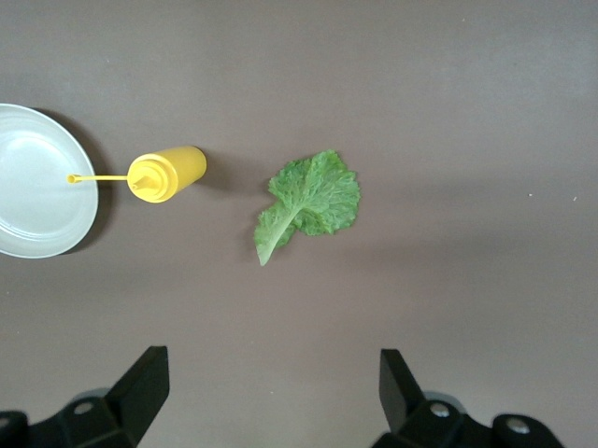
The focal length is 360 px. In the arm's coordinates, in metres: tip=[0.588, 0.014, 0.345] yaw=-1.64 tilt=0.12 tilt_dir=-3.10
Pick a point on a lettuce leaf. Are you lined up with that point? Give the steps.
Lettuce leaf: pixel (316, 190)
Where the gripper would land: (287, 214)
Gap right in the image ≈ 0.039 m
Gap up in the image ≈ 0.030 m
Image right, in the arm's axes = (cos(yaw), sin(yaw)) = (cos(-1.64), sin(-1.64)) = (-0.069, -0.998)
Image up, in the arm's axes = (-sin(yaw), cos(yaw)) = (0.998, -0.069)
Move = gap right × image right + gap up × image up = 0.039 × (-0.069, -0.998) + 0.030 × (0.998, -0.069) = (0.027, -0.041) m
Target = tip + move = (0.588, 0.014) + (0.027, -0.041) = (0.615, -0.027) m
Length of the move = √(0.027² + (-0.041)²) = 0.049 m
Lined up (within 0.02 m)? 0.049 ≥ 0.02, so no
